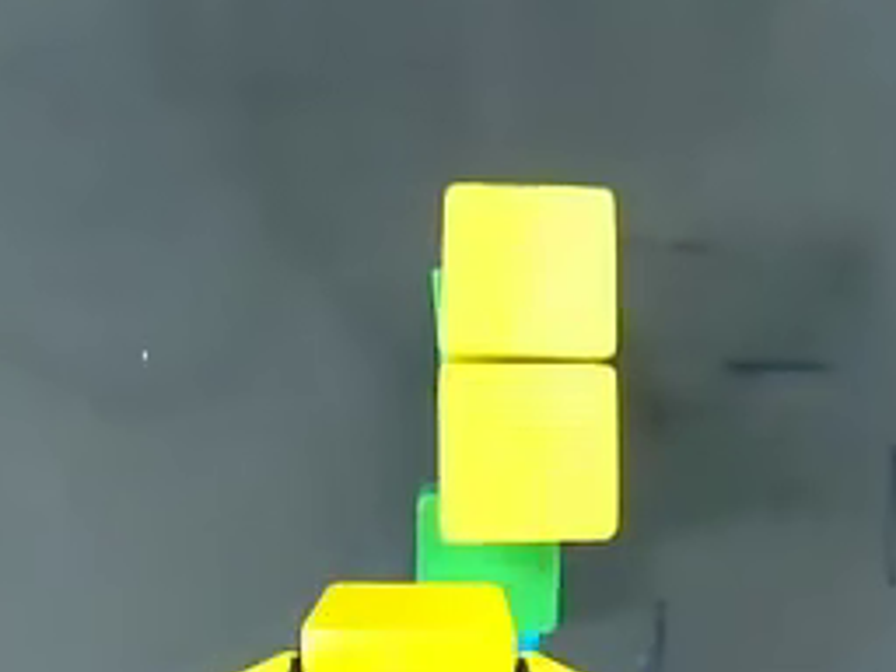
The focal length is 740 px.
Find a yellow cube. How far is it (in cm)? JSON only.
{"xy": [526, 246], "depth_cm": 12.4}
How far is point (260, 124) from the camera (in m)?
0.22
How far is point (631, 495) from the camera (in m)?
0.21
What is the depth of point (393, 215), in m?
0.21
